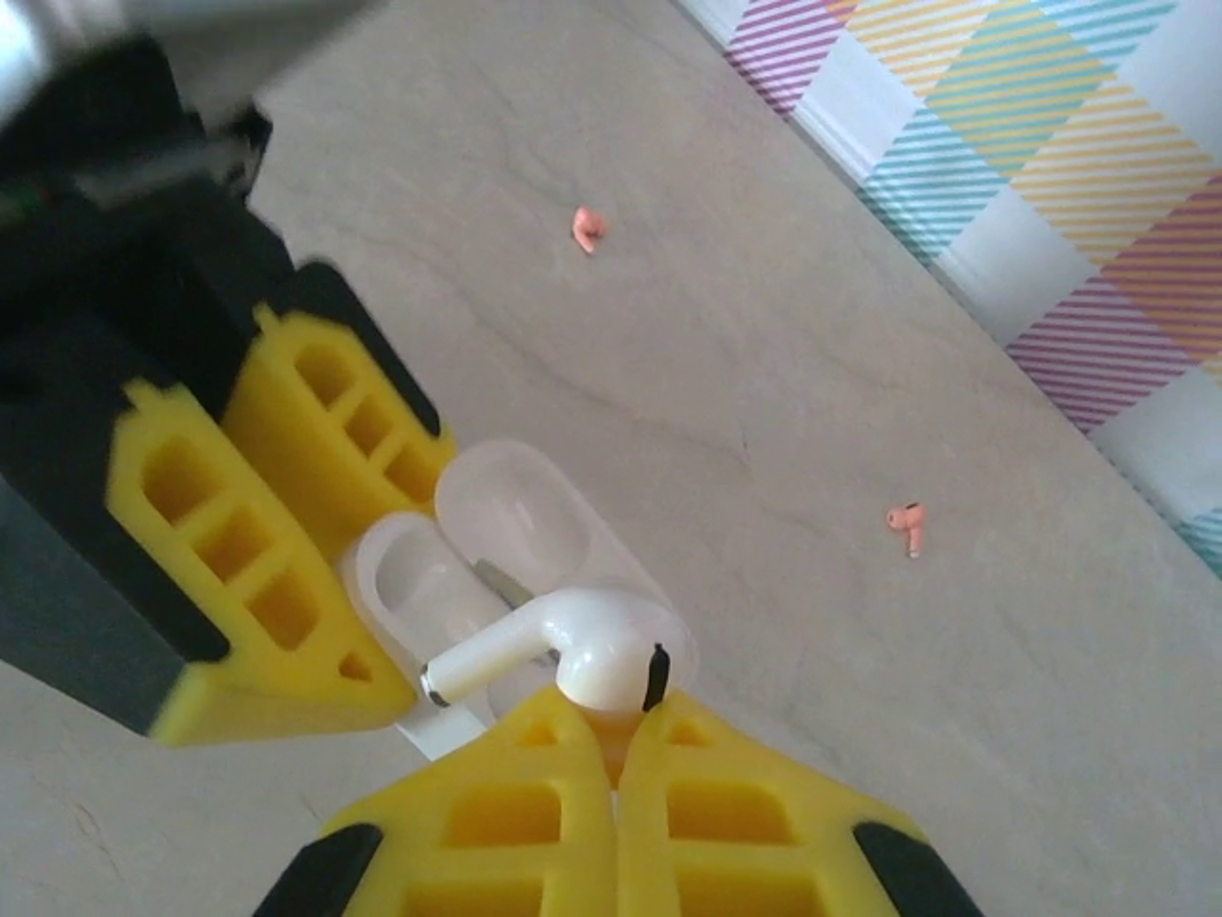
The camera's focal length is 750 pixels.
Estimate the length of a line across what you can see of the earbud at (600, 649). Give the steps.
Actual span ≈ 3.0 cm
Edge pixels: (462, 641), (693, 655)
Span in the image = √((693 - 462)² + (655 - 641)²) = 231 px
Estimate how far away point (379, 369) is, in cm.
13.4
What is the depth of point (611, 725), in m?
0.084
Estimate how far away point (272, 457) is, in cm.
12.8
